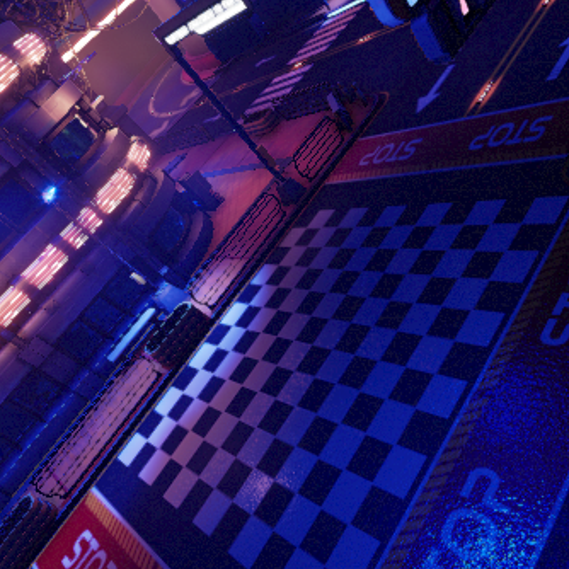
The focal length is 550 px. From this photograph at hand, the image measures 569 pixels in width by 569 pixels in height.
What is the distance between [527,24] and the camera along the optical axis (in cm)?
2018

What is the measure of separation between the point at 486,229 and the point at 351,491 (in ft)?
24.6

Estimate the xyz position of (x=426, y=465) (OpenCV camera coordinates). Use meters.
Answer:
(2.79, 3.56, 10.06)

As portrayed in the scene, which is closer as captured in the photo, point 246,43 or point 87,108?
point 246,43

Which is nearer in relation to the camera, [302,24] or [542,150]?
[542,150]

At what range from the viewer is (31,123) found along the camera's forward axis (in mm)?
20940

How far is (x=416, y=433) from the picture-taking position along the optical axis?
10763mm

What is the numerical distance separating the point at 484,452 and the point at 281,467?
5194mm

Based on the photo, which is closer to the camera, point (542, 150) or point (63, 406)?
point (542, 150)

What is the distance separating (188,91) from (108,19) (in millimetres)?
34265

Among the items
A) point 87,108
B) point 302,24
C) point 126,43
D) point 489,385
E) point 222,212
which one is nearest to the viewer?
point 489,385

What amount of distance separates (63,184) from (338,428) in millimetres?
14066

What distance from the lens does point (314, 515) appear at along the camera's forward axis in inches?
439

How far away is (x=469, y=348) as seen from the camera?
37.3 ft

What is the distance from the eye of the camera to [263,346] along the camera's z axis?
1701 centimetres

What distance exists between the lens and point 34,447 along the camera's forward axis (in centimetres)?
2125

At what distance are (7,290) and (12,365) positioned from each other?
2.74m

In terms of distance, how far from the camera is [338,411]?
42.0 feet

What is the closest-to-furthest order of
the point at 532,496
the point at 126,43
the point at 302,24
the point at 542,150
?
1. the point at 532,496
2. the point at 542,150
3. the point at 302,24
4. the point at 126,43

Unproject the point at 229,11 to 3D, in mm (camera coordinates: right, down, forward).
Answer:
(-1315, -7366, 16221)

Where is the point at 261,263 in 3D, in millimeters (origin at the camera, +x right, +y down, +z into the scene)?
(-693, -700, 21075)

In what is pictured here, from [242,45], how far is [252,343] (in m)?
8.73

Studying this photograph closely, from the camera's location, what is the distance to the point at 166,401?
1866 cm
